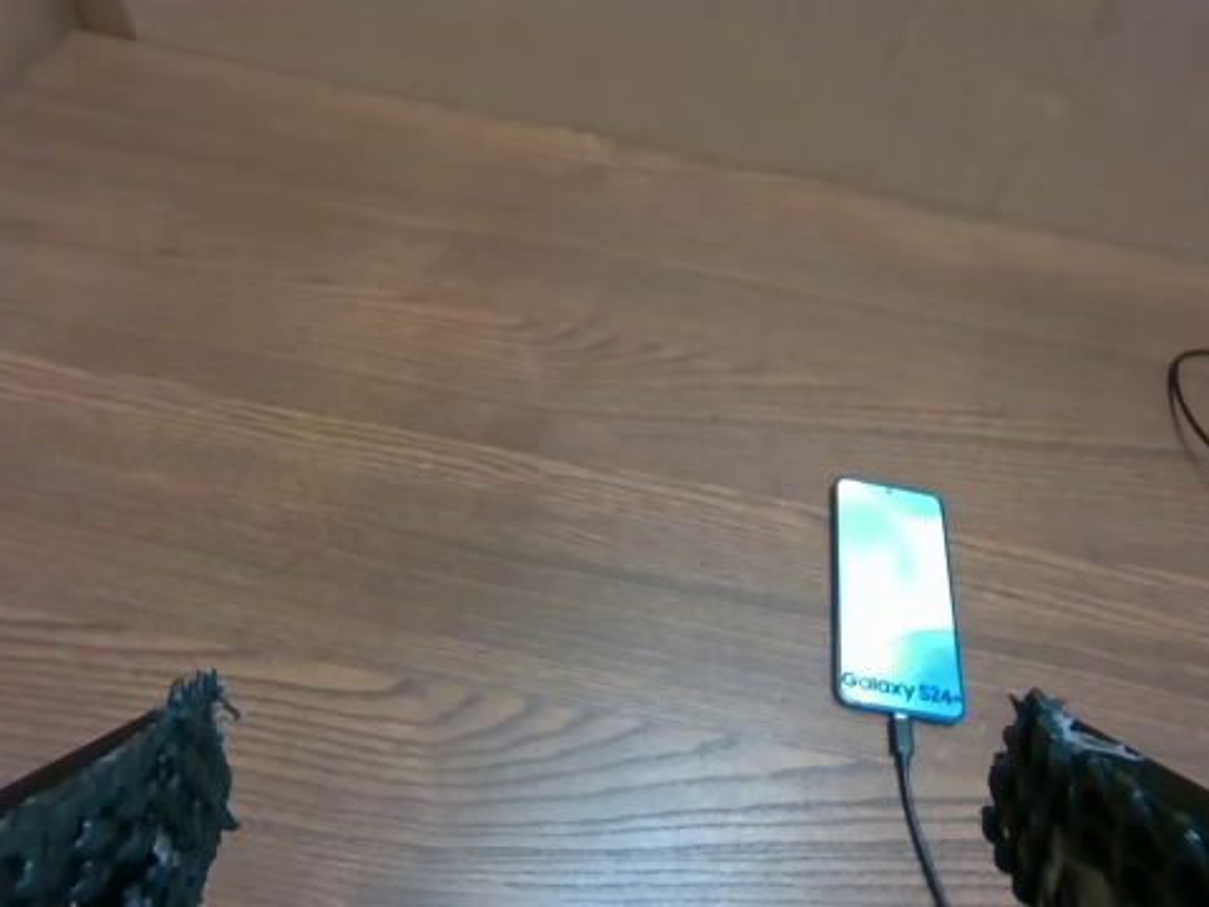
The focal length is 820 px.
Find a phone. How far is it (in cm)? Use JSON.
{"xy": [897, 656], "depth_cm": 48.2}
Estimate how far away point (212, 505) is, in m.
0.483
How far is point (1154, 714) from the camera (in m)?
0.491
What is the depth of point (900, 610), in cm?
49.9
